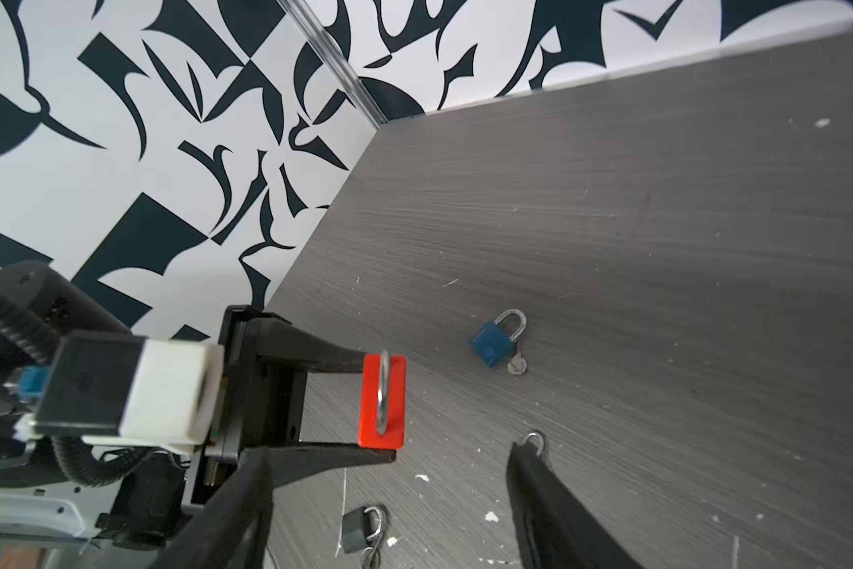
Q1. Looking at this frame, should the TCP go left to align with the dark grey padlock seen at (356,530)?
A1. yep

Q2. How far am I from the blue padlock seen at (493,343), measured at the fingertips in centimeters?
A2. 28.2

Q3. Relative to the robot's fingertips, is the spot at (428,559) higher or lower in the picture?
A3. lower

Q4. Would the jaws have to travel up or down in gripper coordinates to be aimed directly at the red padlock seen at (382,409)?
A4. down

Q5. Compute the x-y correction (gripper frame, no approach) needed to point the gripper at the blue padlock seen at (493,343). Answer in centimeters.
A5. right by 10.9; down by 13.7

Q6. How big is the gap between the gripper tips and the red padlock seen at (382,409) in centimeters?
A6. 6.1

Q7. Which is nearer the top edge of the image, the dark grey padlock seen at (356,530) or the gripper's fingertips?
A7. the gripper's fingertips

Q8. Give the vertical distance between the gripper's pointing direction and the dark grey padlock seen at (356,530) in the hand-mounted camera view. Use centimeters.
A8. down by 28.6

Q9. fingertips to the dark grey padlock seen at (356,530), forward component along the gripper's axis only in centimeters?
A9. 13.3

